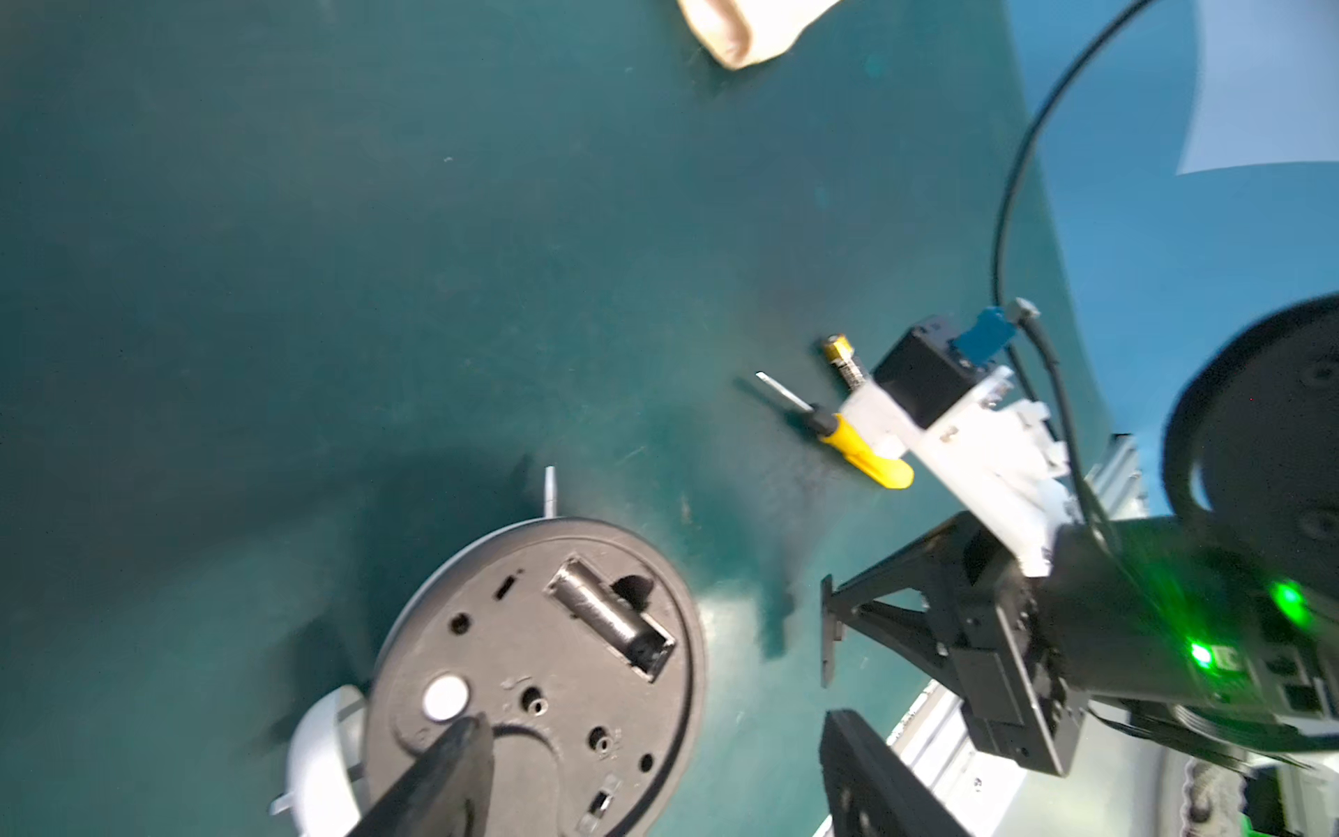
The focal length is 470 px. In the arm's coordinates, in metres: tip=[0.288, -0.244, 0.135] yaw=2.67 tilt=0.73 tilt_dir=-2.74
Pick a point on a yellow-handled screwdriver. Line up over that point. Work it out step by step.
Yellow-handled screwdriver: at (890, 472)
Spot straight below the gripper: (558, 625)
Gap right in the image ≈ 0.228 m
Gap up in the image ≈ 0.049 m
Image right, in the arm's axes = (cos(yaw), sin(yaw)) = (cos(2.67), sin(2.67)) = (-0.891, 0.454)
Image up, in the arm's axes = (-sin(yaw), cos(yaw)) = (-0.454, -0.891)
Move = gap right * image right + gap up * image up = 0.228 * (-0.891, 0.454) + 0.049 * (-0.454, -0.891) = (-0.225, 0.060) m
Goal = tip + move = (0.288, -0.244) + (-0.225, 0.060) = (0.063, -0.184) m
Length of the move = sqrt((-0.225)^2 + 0.060^2) = 0.233 m
Already lined up (within 0.02 m)? 0.233 >= 0.02, so no
